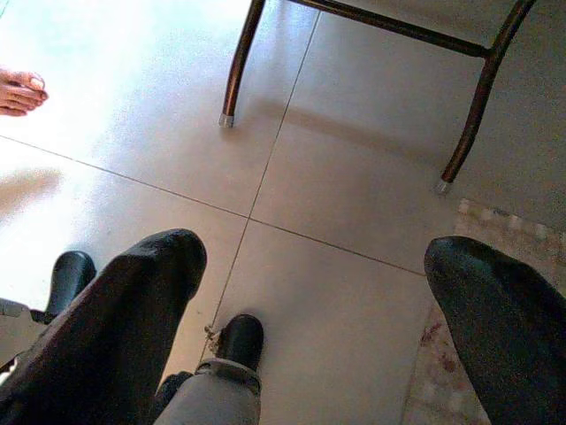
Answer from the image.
In terms of distance from the camera, does pixel (x=151, y=254) exceed pixel (x=250, y=75)? (yes/no)
no
Depth reading at pixel (x=346, y=349)?
60.7 centimetres or so.
Need depth of pixel (x=332, y=319) from the camera.
About 61.3 centimetres.
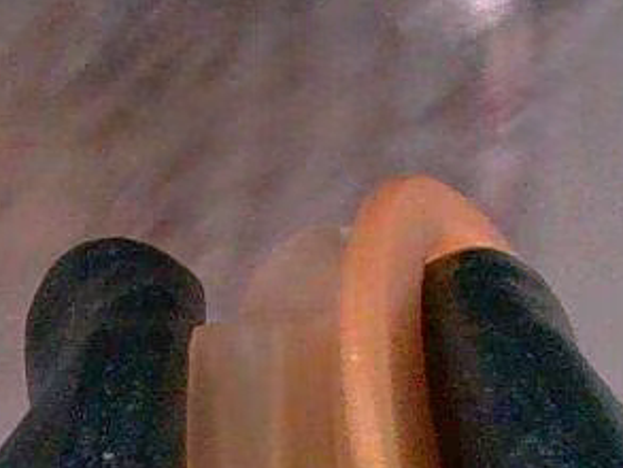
In terms of distance from the camera, does pixel (x=539, y=301) exceed pixel (x=315, y=118)? (yes/no)
no
Depth reading at pixel (x=407, y=443)?
6.8 centimetres or so.
Need depth of pixel (x=147, y=160) from the camera.
About 81.5 centimetres.
